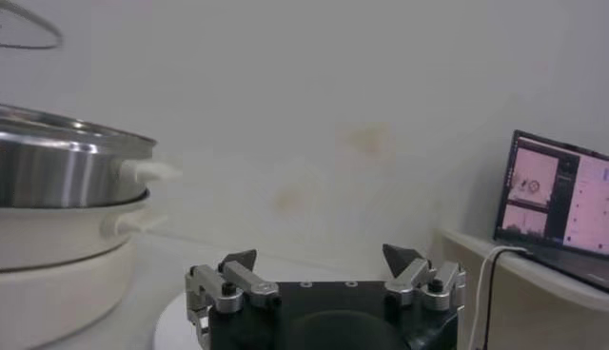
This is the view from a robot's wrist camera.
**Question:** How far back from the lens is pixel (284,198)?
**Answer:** 75.5 cm

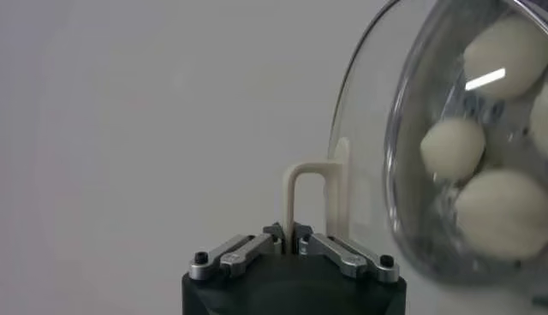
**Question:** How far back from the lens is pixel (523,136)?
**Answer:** 26.0 cm

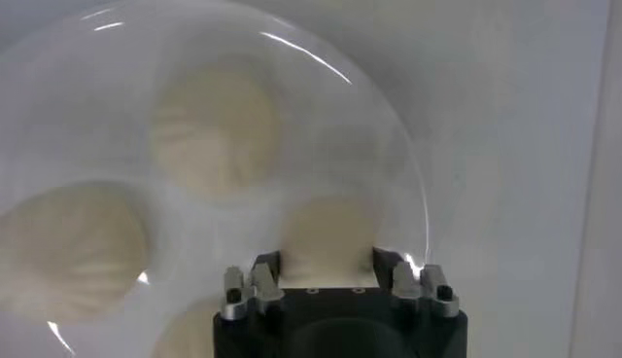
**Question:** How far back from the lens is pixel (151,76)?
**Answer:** 20.3 cm

